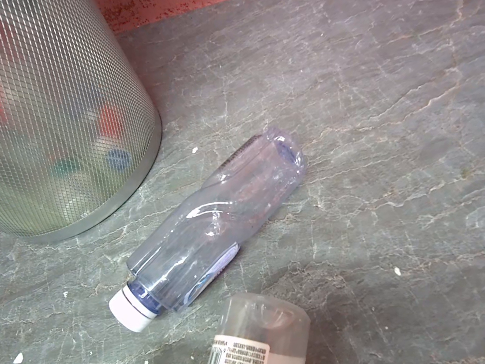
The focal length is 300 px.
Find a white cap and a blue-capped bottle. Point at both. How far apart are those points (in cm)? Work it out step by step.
White cap: at (134, 316), depth ≈ 21.3 cm
Blue-capped bottle: at (193, 244), depth ≈ 21.4 cm
Gap across the image ≈ 6.4 cm
Depth gap = 21.4 − 21.3 = 0.1 cm
Distance = √(gap across the image² + depth gap²) = √(6.4² + 0.1²) = 6.4 cm
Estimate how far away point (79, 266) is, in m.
0.291
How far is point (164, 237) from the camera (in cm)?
21.8
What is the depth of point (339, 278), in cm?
22.9
